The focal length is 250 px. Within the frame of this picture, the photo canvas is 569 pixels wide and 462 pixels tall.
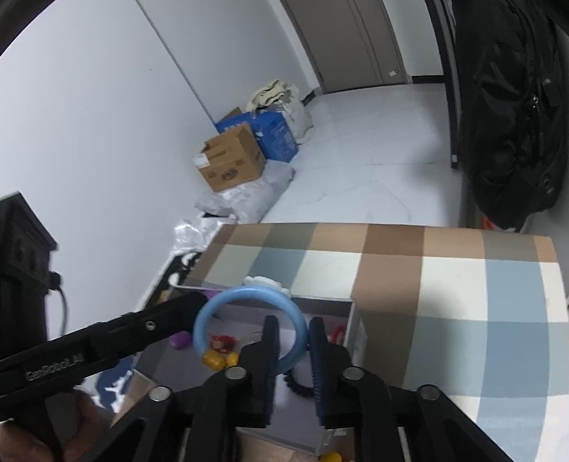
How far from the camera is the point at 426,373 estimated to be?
5.47 inches

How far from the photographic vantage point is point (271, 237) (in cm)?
32.0

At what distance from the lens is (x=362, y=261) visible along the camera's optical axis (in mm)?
238

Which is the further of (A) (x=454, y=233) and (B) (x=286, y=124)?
(B) (x=286, y=124)

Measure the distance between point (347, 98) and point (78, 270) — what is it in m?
2.173

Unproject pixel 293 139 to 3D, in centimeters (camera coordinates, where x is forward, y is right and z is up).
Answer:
(139.8, 4.9, 53.3)

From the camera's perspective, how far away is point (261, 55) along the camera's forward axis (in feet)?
5.080

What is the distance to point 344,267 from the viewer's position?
0.796 feet

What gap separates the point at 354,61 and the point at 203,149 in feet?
5.558

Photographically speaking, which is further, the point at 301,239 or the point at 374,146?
the point at 374,146

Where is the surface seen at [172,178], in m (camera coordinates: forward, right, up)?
(1.058, -0.512, 0.253)

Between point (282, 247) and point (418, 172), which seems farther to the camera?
point (418, 172)

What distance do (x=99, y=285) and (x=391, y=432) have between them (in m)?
1.060

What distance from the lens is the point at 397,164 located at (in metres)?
1.017

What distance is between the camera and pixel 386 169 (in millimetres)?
1020

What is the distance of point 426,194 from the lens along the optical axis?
82.4cm

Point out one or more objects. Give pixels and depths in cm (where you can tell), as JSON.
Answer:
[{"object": "tray", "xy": [352, 322], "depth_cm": 13.6}, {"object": "light blue bangle", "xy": [245, 294]}]

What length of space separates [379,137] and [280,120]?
1.793 ft
